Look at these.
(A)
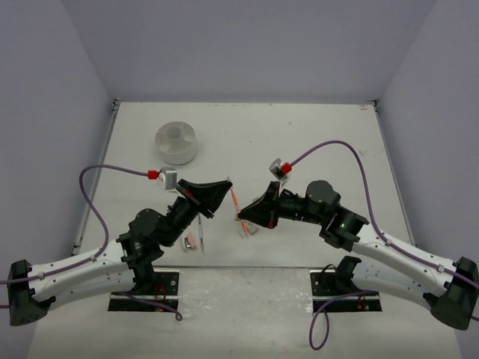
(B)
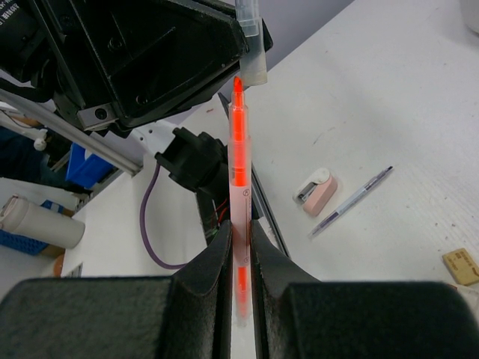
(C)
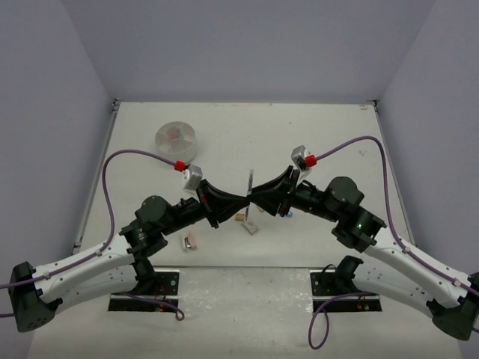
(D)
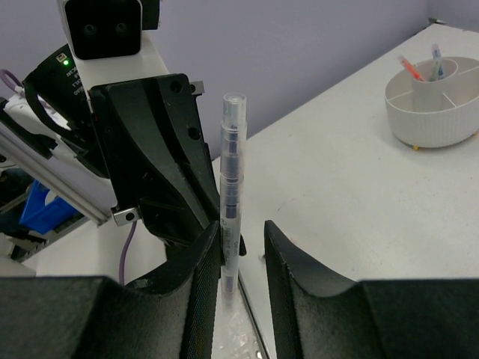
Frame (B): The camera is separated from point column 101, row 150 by 0.721m.
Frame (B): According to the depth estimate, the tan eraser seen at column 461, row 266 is 0.285m from the camera.
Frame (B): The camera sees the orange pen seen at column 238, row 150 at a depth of 0.122m.
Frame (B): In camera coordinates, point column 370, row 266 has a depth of 0.345m.
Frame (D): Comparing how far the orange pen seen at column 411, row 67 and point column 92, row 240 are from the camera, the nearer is the orange pen seen at column 411, row 67.
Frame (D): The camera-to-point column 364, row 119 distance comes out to 0.627m.
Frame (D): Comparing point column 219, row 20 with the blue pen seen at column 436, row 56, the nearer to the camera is the blue pen seen at column 436, row 56.
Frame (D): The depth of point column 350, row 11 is 0.709m.
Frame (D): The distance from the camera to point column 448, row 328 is 0.030m.
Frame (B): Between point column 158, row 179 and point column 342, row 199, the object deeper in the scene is point column 158, row 179.
